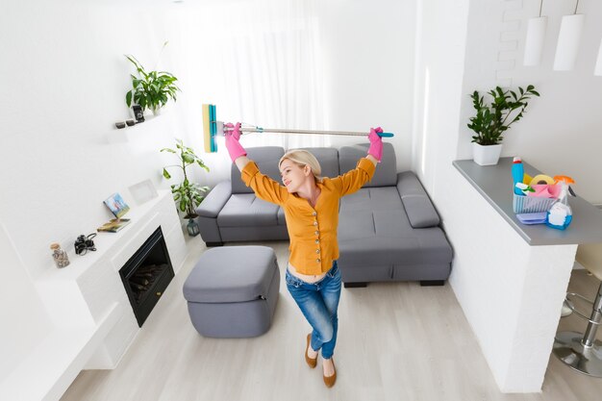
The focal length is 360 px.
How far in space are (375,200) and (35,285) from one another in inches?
113

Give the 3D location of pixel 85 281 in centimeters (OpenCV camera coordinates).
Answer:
(-140, 52, 236)

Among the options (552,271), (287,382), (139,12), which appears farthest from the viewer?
(139,12)

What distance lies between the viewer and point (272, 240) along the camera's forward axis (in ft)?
13.1

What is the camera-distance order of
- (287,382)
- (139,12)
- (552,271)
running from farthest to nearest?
(139,12) > (287,382) > (552,271)

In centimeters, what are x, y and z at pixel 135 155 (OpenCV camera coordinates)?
(-153, -42, 336)

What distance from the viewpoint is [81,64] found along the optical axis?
2748 mm

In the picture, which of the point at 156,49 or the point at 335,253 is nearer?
the point at 335,253

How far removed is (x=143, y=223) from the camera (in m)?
3.08

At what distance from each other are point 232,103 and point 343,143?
1.43m

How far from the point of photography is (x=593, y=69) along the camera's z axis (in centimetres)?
234

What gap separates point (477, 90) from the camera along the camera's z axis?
244 cm

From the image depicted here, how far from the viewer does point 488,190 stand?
2158 mm

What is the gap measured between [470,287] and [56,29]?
3424mm

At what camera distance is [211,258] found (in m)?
2.88

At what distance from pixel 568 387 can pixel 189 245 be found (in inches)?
136

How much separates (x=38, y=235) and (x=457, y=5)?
314cm

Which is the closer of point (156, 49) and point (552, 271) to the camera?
point (552, 271)

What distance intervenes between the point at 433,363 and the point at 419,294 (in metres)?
0.69

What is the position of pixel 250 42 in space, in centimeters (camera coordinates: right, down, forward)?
(-57, -177, 408)

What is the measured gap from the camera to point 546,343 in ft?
6.45

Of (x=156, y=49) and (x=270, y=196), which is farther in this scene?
(x=156, y=49)

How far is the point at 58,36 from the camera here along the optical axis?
8.37 feet
